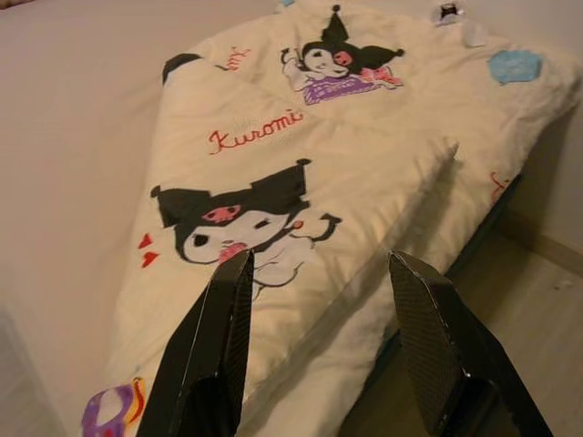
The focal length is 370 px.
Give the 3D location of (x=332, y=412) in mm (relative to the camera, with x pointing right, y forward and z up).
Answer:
(33, 308, -165)

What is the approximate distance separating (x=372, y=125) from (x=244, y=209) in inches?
11.71

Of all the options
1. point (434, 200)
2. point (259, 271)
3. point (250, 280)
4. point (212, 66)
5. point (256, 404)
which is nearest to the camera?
point (250, 280)

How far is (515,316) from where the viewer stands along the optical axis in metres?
0.848

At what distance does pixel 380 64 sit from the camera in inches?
29.23

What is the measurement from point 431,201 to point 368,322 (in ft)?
0.638

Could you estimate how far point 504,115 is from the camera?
583 millimetres

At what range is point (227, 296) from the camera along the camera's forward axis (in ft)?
0.279

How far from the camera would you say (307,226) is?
39.0 cm

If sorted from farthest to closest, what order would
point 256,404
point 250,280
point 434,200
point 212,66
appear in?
point 212,66 > point 434,200 > point 256,404 > point 250,280

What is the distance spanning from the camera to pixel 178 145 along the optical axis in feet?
1.843

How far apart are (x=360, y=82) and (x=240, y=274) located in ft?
2.247

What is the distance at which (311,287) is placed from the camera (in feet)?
1.094

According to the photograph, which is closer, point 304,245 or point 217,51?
point 304,245

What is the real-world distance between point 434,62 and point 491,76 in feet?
0.360

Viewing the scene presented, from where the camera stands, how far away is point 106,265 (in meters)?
0.515

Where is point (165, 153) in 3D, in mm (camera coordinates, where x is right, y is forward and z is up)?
(-191, 558, 92)

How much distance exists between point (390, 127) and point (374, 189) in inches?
9.29

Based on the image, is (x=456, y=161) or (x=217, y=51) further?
(x=217, y=51)

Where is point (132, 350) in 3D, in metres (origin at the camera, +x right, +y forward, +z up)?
(-0.148, 0.342, -0.126)

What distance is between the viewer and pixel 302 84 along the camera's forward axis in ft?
2.383

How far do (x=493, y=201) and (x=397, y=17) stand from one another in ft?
1.596

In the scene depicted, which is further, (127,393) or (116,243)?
(116,243)
